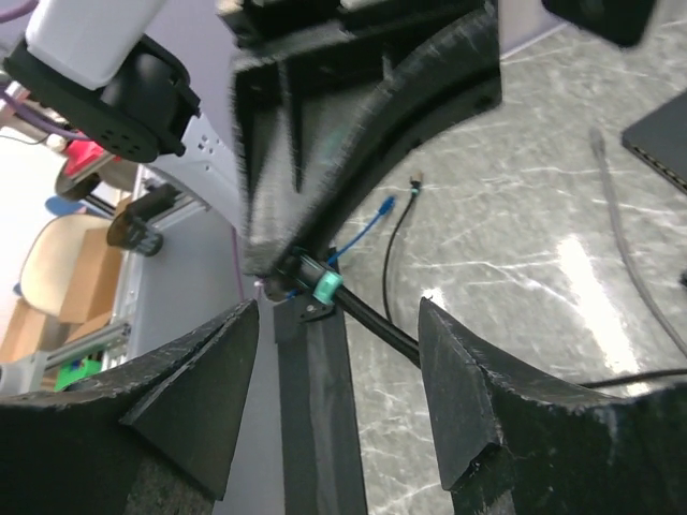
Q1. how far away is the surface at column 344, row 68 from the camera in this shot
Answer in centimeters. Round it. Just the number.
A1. 16

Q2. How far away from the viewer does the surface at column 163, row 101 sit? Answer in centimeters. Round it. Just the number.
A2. 37

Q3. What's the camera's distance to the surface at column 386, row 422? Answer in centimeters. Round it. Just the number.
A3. 53

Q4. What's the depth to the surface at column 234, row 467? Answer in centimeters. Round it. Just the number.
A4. 61

